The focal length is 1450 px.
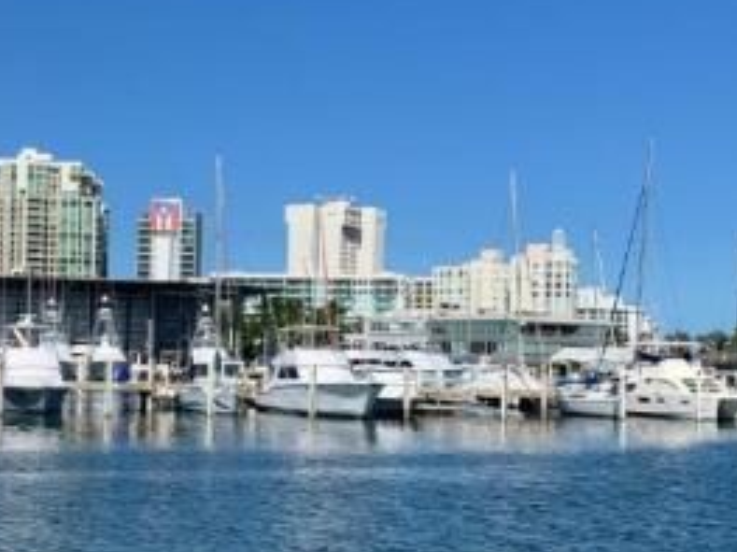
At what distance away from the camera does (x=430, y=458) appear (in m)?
76.1

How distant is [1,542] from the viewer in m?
37.6

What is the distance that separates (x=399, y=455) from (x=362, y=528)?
34076mm

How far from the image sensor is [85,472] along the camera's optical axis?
62.1 metres

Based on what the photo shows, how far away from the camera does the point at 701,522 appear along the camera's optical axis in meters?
48.7

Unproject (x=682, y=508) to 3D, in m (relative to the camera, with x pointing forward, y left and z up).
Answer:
(53.29, -11.16, -8.39)

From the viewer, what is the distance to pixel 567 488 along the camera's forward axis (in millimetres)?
60298

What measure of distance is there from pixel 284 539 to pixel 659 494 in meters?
23.2

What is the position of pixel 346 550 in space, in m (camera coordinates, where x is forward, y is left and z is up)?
(38.32, 0.60, -7.30)

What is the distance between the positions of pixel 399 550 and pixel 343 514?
8.77 meters

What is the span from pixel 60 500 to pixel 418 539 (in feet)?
47.8

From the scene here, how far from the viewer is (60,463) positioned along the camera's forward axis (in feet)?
218

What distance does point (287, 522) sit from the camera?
44440 millimetres

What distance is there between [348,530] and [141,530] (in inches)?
242

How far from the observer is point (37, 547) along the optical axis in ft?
121

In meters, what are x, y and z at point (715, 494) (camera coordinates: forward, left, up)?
(59.73, -13.80, -8.81)

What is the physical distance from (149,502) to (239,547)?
12188mm

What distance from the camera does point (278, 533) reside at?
41477 mm
